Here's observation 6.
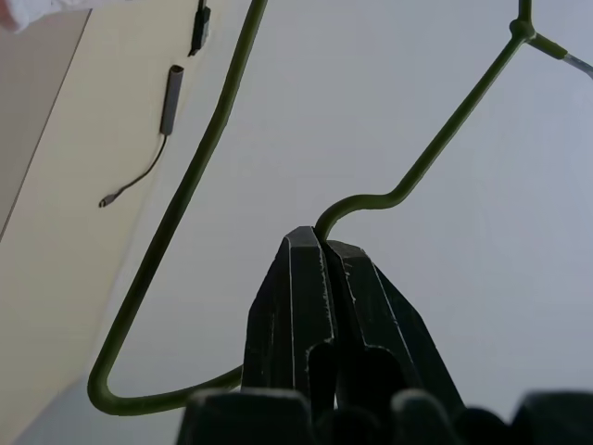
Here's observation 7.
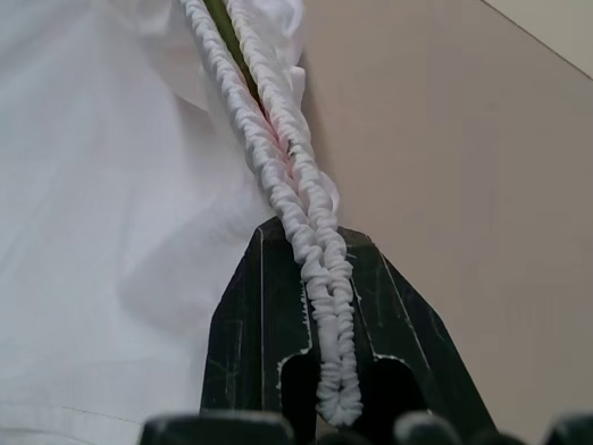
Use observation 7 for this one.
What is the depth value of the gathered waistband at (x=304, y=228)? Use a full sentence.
The distance from the camera to the gathered waistband at (x=304, y=228) is 6.9 cm.
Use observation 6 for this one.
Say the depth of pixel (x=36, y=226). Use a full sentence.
Pixel (x=36, y=226) appears at a camera distance of 35.2 cm.
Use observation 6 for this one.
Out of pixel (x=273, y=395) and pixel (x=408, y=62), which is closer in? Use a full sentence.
Of pixel (x=273, y=395) and pixel (x=408, y=62), the one in front from the camera's view is pixel (x=273, y=395).
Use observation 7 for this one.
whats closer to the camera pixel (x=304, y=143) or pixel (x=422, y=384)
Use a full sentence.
Of pixel (x=304, y=143) and pixel (x=422, y=384), the lower depth value goes to pixel (x=422, y=384).
